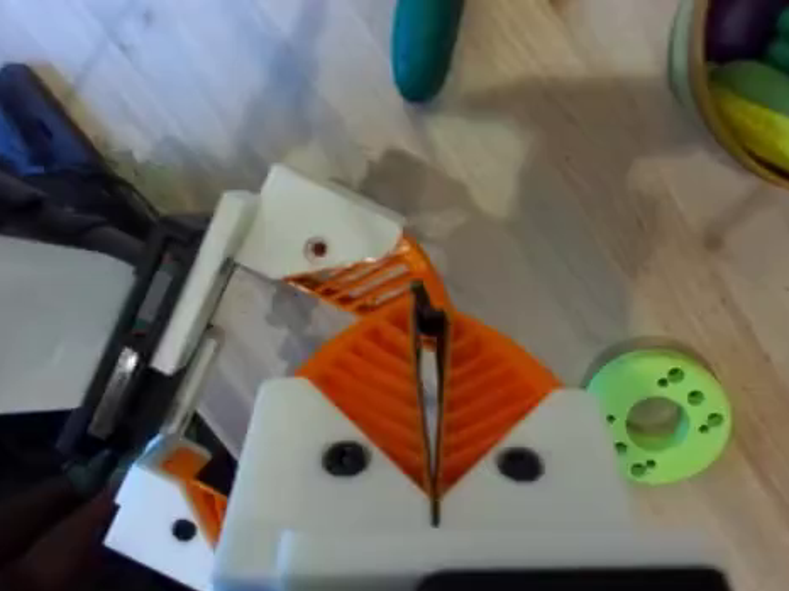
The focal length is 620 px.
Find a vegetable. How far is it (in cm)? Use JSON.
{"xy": [425, 41], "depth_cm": 33.4}
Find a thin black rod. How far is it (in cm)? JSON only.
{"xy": [432, 322], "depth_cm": 18.1}
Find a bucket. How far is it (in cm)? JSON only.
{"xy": [706, 117], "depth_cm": 26.4}
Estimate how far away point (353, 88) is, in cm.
37.7
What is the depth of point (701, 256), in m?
0.37
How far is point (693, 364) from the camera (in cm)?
37.4
